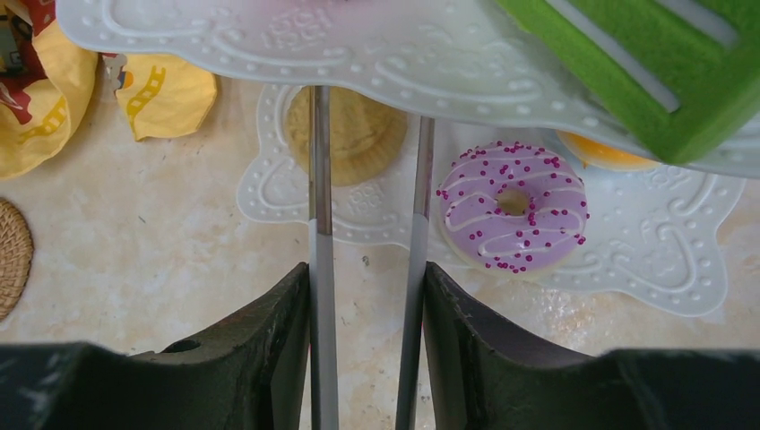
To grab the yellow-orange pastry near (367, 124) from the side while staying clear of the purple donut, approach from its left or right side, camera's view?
left
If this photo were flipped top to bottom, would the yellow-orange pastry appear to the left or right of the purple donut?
left
